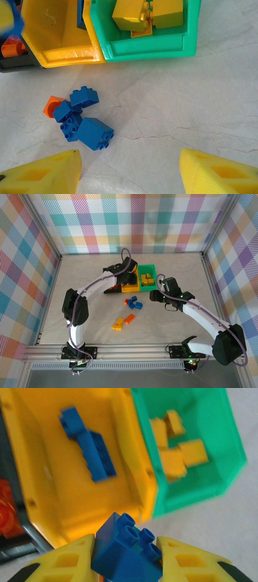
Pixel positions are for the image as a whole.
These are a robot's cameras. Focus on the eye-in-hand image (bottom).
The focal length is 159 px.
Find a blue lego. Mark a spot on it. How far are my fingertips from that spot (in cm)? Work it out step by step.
Where the fingertips would meet: pixel (127, 545), depth ≈ 9.3 cm
Blue lego: pixel (121, 557), depth ≈ 7.0 cm
Forward = object depth − fingertip depth = 7.0 − 9.3 = -2.3 cm
Right of the fingertips ≈ -0.3 cm
Down from the fingertips ≈ -0.3 cm
Straight-line distance = √(forward² + right² + down²) = √((-2.3)² + (-0.3)² + (-0.3)²) = 2.3 cm
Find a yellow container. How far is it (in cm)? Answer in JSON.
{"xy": [72, 505], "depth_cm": 21.3}
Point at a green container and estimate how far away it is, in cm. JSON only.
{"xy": [217, 469], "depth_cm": 22.0}
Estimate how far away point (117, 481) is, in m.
0.229
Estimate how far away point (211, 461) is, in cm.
22.7
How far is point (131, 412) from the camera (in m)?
0.164
